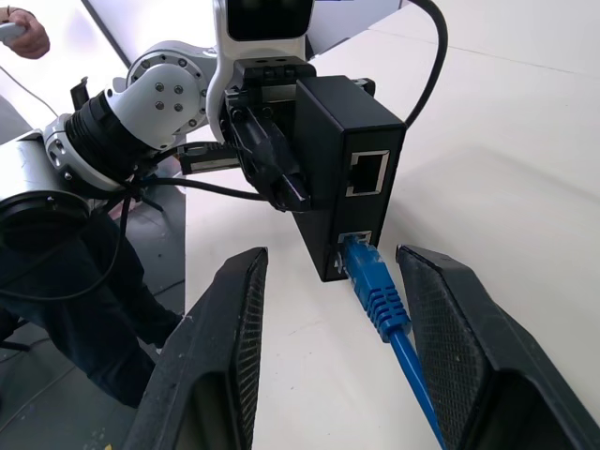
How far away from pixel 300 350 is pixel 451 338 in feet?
0.539

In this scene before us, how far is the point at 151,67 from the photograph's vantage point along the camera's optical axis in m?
0.228

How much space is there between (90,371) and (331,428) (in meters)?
0.851

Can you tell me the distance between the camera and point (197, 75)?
235 millimetres

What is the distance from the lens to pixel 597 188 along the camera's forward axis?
0.716 feet

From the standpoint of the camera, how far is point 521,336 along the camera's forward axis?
6.2cm

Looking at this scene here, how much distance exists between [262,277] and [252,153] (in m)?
0.061

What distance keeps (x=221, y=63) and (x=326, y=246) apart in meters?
0.108

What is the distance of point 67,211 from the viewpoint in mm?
265

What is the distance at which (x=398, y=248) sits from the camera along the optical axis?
11.9 cm

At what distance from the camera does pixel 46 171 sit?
263 millimetres

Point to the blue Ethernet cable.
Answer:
[379, 299]

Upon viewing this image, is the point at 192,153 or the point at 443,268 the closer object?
the point at 443,268

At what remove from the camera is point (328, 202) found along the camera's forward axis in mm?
123

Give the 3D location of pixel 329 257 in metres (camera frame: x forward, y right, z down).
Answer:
(0.135, 0.013, 0.012)

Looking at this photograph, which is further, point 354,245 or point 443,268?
point 354,245

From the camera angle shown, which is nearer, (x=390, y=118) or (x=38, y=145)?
(x=390, y=118)

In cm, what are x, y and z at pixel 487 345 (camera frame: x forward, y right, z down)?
(6.0, 3.1, 2.0)
